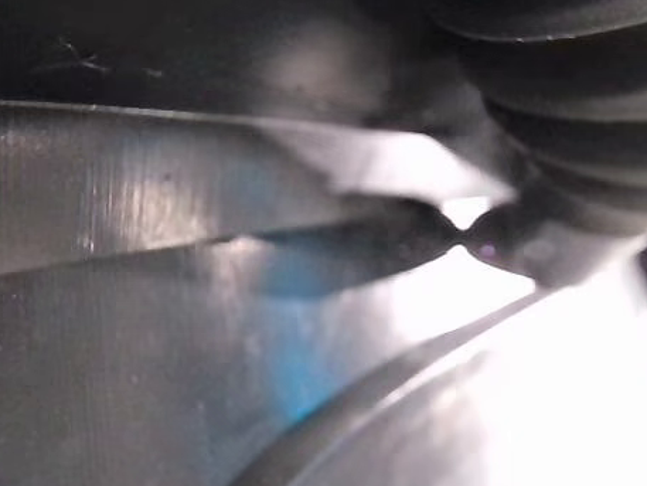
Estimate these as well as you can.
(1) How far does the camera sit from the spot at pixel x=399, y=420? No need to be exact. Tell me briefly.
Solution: Roughly 113 mm.
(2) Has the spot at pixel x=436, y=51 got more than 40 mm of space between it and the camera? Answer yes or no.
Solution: yes
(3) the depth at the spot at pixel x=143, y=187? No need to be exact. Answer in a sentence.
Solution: That's 82 mm.
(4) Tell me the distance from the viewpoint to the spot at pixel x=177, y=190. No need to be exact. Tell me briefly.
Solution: Somewhere near 86 mm.
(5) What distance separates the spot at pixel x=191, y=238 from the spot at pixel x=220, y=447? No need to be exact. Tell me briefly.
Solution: Close to 44 mm.
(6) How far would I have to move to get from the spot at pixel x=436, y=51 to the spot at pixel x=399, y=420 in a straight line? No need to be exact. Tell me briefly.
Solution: ~88 mm
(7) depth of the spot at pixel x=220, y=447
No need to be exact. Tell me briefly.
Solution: Somewhere near 88 mm.
